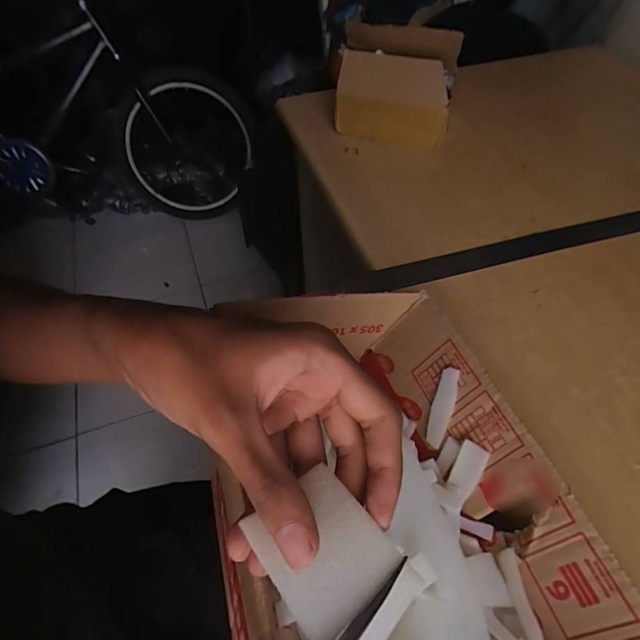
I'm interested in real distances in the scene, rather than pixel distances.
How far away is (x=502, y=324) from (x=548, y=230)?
0.483ft

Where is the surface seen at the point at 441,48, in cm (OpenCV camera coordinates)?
(13.8, -30.8, 46.6)

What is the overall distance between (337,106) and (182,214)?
1158 millimetres

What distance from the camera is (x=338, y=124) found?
0.540 m

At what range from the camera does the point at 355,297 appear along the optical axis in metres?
0.306

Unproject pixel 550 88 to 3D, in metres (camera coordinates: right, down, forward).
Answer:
(0.347, -0.349, 0.620)

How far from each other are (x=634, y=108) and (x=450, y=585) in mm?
674

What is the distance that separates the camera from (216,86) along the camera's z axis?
1218 mm

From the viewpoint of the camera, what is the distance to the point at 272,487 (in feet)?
0.509

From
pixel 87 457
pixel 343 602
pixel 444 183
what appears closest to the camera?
pixel 343 602

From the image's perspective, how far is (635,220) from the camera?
0.441 m

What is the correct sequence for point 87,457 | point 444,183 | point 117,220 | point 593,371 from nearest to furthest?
point 593,371 < point 444,183 < point 87,457 < point 117,220

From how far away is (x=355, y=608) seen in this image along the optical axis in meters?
0.149

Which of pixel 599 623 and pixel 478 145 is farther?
pixel 478 145

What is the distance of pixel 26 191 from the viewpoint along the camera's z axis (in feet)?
4.222

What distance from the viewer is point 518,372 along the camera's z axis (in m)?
0.331

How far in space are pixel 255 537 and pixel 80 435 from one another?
109.9 centimetres

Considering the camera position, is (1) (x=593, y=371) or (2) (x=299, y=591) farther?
(1) (x=593, y=371)

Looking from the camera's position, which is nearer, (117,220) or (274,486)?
(274,486)

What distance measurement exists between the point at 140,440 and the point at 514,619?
41.34 inches

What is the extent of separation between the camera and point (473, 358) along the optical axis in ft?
0.930

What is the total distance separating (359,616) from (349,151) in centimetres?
49.6

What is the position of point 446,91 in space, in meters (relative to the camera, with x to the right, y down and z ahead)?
(0.148, -0.266, 0.479)
